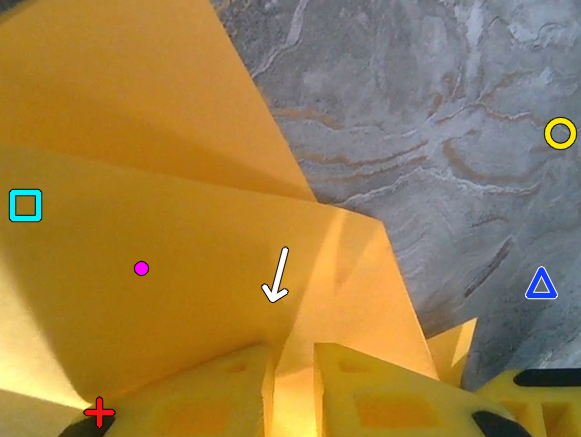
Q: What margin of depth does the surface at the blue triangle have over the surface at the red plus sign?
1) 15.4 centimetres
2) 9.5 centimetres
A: 2
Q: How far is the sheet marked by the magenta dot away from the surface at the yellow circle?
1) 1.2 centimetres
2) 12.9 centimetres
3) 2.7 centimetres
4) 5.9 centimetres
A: 2
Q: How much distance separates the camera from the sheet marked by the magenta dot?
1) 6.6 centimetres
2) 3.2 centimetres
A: 1
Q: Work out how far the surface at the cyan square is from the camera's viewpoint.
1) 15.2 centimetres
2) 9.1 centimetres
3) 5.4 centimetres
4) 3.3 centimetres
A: 3
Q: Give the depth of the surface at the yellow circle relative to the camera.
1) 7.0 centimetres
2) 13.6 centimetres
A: 2
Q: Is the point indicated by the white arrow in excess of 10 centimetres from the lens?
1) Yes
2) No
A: 2
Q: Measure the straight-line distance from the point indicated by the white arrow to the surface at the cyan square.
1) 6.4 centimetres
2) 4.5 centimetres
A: 2
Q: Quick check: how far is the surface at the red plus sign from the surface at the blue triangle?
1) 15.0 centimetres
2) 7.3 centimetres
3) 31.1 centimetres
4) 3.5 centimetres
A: 1
